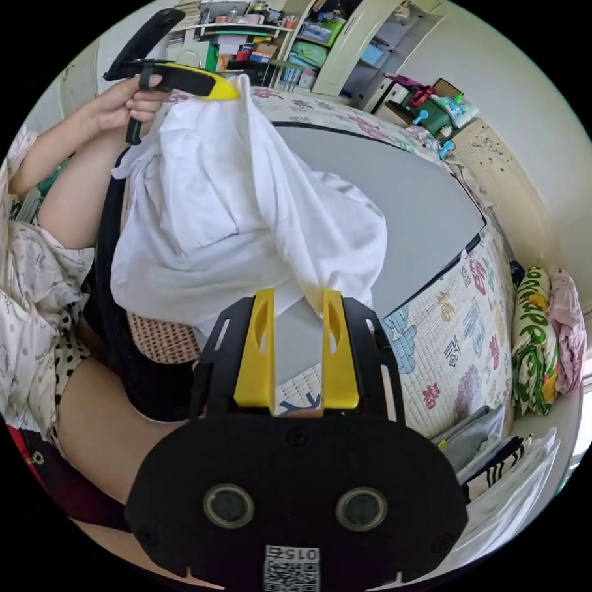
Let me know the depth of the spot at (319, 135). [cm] Approximately 50.6 cm.
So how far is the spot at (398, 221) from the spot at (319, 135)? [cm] My estimate is 41.4 cm.
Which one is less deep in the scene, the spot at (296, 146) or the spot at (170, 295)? The spot at (170, 295), it seems.
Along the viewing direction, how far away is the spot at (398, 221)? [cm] Approximately 46.3 cm.
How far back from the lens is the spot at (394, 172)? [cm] 57.6 cm from the camera.
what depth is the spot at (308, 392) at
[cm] Its depth is about 28.7 cm.
